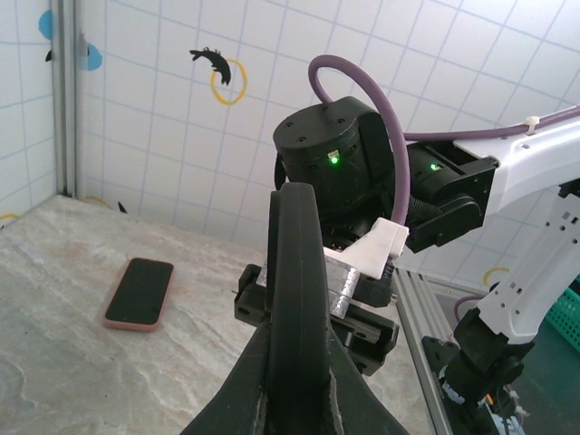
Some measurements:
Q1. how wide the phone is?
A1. Looks like 74 millimeters.

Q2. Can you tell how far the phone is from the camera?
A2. About 510 millimeters from the camera.

